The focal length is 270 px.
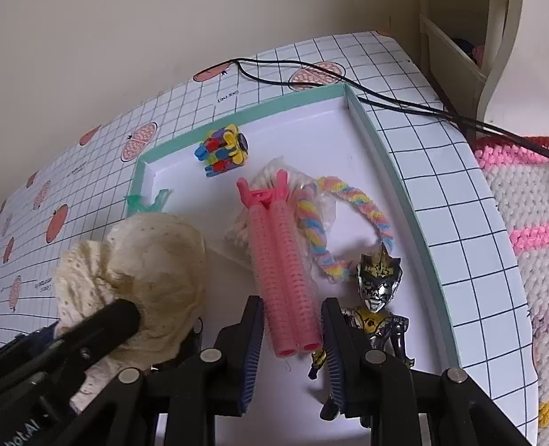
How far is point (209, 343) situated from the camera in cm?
19.1

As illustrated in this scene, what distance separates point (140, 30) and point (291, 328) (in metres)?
0.474

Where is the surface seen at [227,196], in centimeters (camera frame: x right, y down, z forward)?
(-4.3, -2.4, 24.8)

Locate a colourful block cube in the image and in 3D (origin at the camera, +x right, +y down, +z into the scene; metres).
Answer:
[221, 151], at (-0.046, -0.062, 0.230)

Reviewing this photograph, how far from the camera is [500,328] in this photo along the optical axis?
13.2 cm

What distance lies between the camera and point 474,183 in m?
0.185

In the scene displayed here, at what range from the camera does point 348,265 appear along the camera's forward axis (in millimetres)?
172

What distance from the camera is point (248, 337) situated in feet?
0.288

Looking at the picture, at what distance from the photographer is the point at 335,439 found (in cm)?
13.5

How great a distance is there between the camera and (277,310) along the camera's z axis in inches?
4.54

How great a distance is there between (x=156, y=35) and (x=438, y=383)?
1.677 feet

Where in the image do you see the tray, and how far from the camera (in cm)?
[399,195], 17.7 cm

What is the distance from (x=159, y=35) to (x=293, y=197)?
38.9 cm

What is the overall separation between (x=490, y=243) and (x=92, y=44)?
60.4 cm

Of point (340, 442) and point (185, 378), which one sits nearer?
point (185, 378)

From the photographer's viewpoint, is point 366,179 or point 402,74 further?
point 402,74

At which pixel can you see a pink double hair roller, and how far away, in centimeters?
(279, 257), 13.0 centimeters

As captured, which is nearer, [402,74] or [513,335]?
[513,335]

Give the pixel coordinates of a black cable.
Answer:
(417, 106)

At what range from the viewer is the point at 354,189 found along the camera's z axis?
0.193 m

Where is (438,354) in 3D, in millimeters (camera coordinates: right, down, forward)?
(102, 83, 136)
